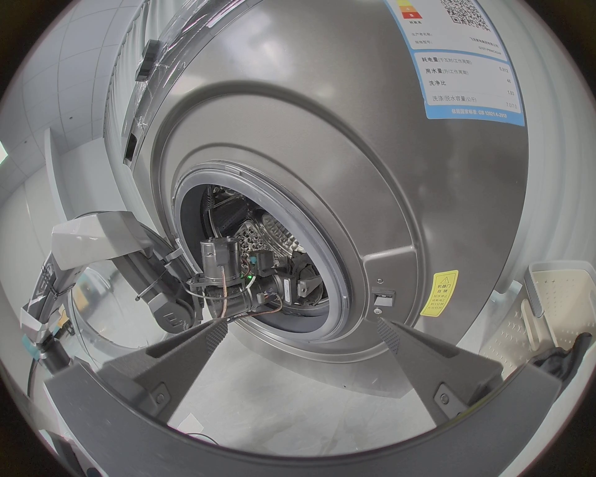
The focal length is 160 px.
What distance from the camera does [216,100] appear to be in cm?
9.9

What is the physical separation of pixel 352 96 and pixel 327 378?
549mm

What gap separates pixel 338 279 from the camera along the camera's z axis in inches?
5.74

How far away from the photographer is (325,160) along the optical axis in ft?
0.319

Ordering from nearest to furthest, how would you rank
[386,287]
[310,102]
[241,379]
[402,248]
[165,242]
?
[310,102] → [402,248] → [386,287] → [165,242] → [241,379]

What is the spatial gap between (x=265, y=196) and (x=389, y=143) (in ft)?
0.323

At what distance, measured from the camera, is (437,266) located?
0.093m

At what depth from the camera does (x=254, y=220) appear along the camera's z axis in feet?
1.923

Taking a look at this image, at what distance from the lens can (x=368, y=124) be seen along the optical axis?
7.2 centimetres

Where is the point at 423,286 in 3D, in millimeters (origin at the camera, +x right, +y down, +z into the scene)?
(99, 38, 106)

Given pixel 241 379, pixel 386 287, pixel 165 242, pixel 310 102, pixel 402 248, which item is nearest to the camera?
pixel 310 102

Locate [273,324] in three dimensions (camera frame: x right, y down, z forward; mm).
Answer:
(-53, 181, 314)

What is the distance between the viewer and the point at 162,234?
1.051 feet

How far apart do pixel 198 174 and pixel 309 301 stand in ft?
0.993

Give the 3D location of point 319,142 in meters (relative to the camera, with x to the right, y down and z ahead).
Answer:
(0.013, -0.060, 0.092)

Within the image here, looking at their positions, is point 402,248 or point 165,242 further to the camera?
point 165,242

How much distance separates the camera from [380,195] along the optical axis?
9.3 centimetres

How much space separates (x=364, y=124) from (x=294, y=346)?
385 mm

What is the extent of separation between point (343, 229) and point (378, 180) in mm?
46

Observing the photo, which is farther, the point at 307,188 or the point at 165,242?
the point at 165,242

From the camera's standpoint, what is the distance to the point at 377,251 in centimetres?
11.7

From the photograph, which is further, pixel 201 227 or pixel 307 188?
pixel 201 227

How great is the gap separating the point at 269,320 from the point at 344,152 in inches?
13.41
